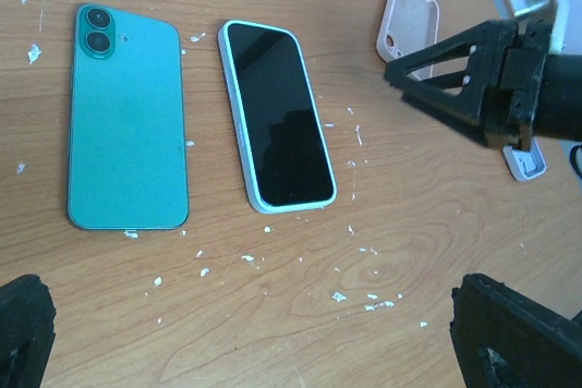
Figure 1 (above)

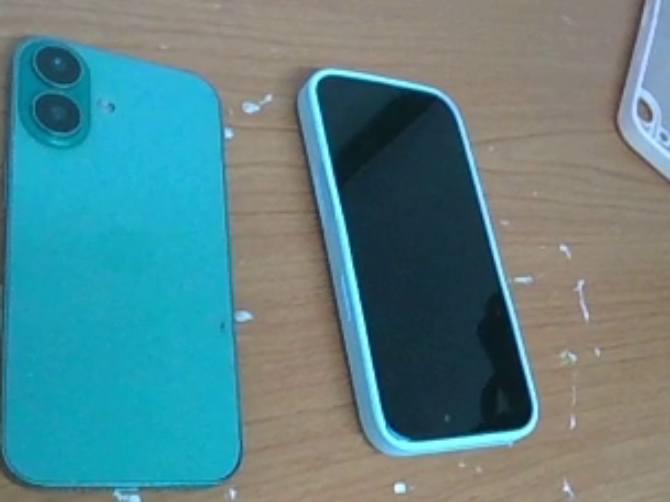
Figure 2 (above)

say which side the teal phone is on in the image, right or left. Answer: left
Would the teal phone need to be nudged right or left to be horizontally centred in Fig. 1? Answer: right
